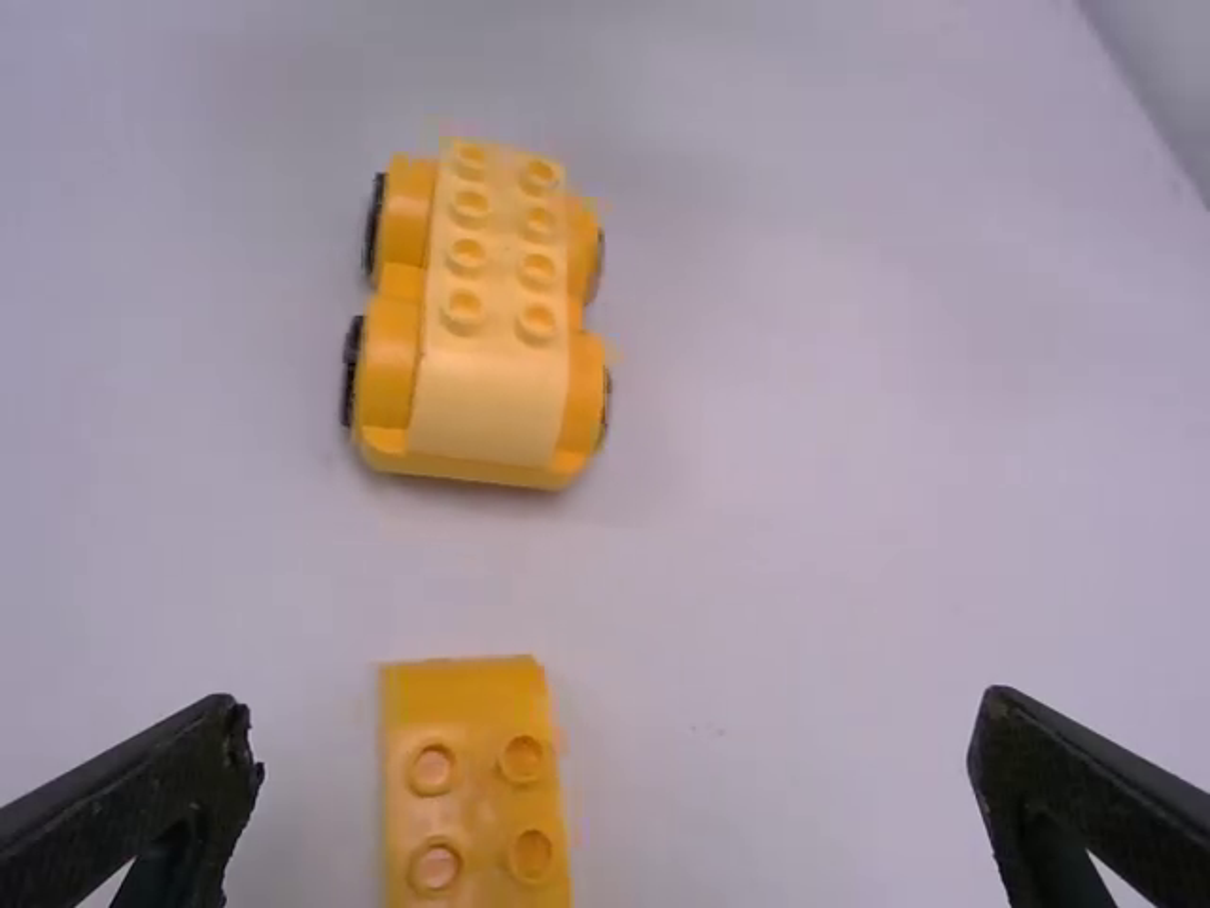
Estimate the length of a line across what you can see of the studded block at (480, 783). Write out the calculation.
True size: about 3.2 cm
Edges: (385, 787), (561, 781)
Size in pixels = sqrt((561 - 385)^2 + (787 - 781)^2) = 176 px
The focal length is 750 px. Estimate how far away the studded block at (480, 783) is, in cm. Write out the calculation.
Distance = focal length * true size / size in pixels = 750 * 3.2 / 176 = 13.6 cm
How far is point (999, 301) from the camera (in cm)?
30.2
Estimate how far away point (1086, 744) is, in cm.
7.5
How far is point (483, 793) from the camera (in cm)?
13.3
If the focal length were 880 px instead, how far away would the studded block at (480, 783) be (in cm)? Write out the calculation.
Distance = focal length * true size / size in pixels = 880 * 3.2 / 176 = 16.0 cm
